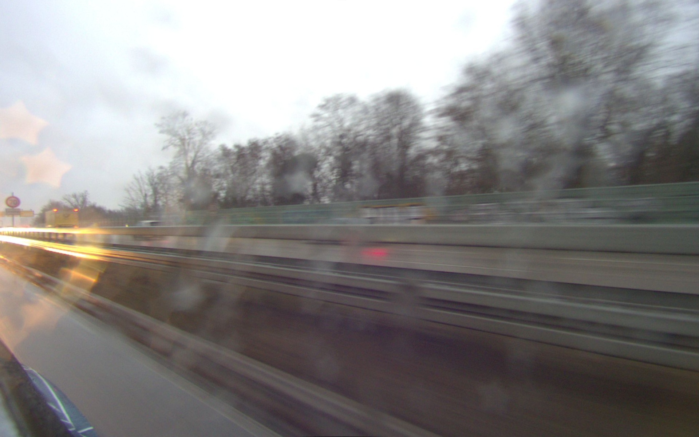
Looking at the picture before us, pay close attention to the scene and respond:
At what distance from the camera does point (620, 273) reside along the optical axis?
245 cm

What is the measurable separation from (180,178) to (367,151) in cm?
3182

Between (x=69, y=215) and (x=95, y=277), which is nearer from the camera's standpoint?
(x=95, y=277)

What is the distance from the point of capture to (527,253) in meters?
2.78

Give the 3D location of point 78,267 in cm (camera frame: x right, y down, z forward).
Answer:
(-873, 161, 1193)

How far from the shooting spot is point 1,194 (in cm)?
2305

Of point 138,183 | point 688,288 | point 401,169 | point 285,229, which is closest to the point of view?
point 688,288

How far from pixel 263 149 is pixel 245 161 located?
99.0 inches

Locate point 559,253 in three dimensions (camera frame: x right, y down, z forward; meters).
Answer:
(1.56, 0.25, 2.63)

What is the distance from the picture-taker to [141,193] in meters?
56.3

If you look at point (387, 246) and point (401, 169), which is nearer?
point (387, 246)

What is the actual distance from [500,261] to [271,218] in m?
28.6

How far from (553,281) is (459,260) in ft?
2.79

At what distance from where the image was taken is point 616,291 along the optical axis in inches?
115

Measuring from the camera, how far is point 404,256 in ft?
11.5

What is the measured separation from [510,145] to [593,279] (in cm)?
1640

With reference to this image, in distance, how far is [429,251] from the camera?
10.8ft

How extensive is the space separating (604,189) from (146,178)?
58683mm

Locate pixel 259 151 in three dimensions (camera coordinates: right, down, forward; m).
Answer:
(-10.10, -7.56, 43.18)

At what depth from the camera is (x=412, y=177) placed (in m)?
24.1

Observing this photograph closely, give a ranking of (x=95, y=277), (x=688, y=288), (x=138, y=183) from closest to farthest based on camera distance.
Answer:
(x=688, y=288), (x=95, y=277), (x=138, y=183)

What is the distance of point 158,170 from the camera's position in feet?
163

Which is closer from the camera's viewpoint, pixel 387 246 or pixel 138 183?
pixel 387 246
